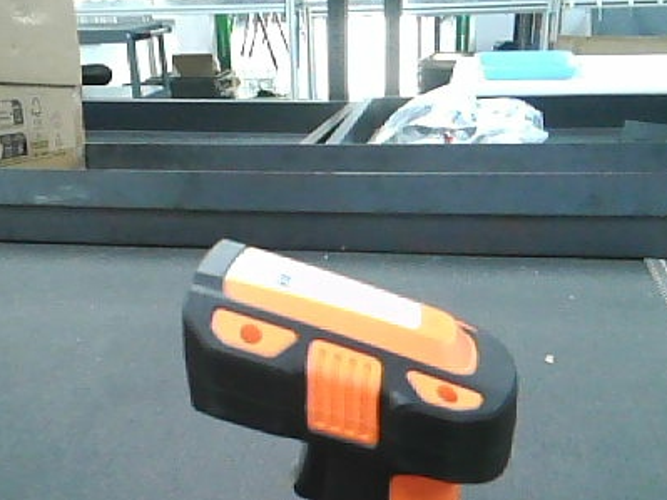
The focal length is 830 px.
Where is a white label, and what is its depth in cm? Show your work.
Position in the image: (256, 268)
Edges: (234, 261), (421, 313)
Span in pixels = √((421 - 234)² + (313 - 261)²) = 194 px
True span ≈ 6.1 cm
Depth = focal length · true span / span in pixels = 830 · 6.1 / 194 = 26.1 cm
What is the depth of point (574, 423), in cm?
51.9
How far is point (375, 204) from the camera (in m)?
0.793
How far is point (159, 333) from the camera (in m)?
0.663
